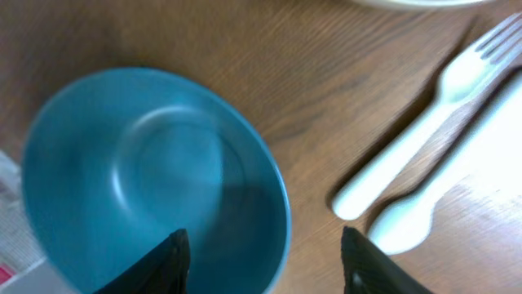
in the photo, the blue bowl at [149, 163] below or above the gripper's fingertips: above
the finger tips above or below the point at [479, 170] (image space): below
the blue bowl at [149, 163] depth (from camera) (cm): 21.6
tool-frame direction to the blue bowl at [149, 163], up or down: down
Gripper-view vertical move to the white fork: up
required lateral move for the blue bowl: left
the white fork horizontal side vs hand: right
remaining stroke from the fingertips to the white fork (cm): 9.7
